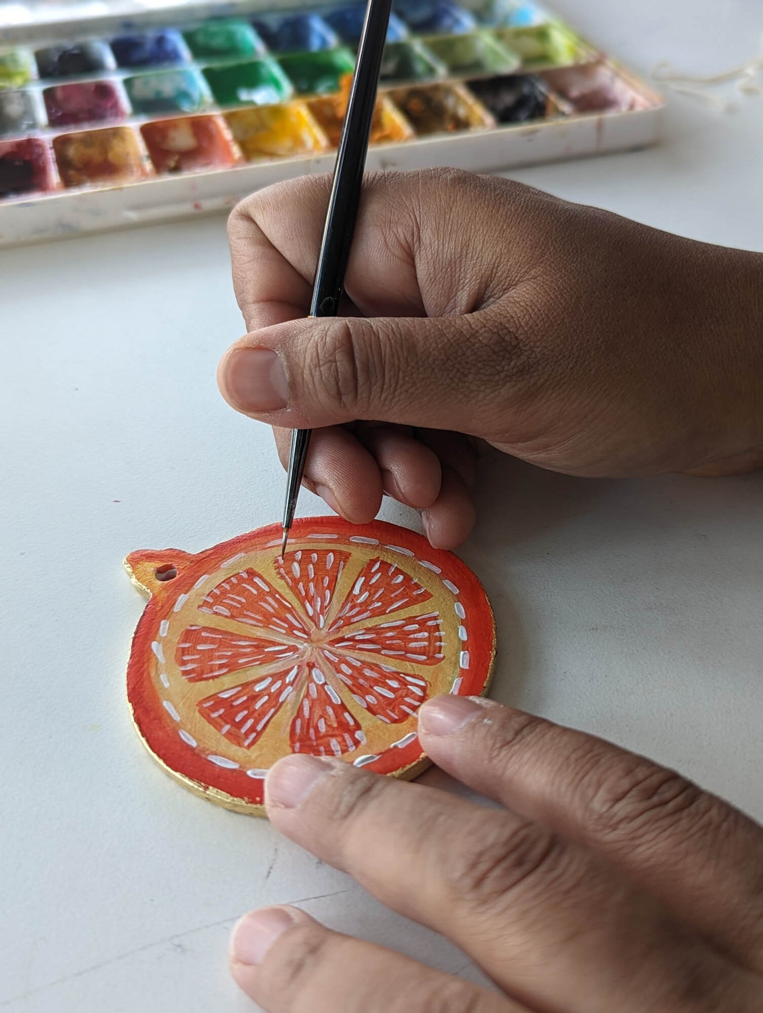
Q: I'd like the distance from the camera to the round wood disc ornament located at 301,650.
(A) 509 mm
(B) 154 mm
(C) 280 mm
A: (C) 280 mm
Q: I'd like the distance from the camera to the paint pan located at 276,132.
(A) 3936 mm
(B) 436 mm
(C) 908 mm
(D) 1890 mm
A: (B) 436 mm
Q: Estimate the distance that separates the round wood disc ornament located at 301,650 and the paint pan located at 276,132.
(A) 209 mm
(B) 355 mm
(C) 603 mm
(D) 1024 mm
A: (A) 209 mm
